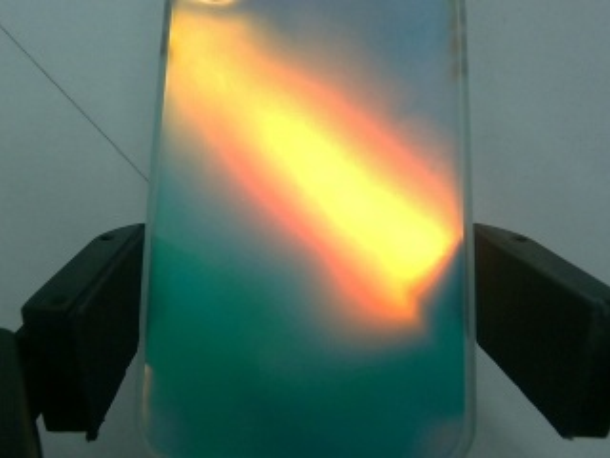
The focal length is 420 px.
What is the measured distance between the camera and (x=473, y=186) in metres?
0.13

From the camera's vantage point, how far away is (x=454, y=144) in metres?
0.09

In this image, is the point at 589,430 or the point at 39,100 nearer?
the point at 589,430

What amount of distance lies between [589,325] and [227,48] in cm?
8.0

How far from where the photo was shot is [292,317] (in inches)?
3.10

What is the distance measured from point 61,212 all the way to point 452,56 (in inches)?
4.66

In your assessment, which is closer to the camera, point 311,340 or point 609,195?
point 311,340

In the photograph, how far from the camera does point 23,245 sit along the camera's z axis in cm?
12.3

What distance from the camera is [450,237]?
3.33 inches

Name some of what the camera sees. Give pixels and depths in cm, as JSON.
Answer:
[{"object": "case", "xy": [305, 191], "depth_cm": 8.2}]

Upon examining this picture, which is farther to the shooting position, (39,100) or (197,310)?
(39,100)

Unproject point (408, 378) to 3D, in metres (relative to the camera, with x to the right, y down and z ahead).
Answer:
(0.019, 0.028, 0.079)

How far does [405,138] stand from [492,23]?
9.1 cm

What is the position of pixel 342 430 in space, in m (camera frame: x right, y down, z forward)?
(0.007, 0.037, 0.077)

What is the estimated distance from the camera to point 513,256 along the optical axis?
8.1 centimetres

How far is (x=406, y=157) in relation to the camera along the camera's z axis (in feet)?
0.28

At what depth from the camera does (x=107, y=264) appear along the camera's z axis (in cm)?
7.0
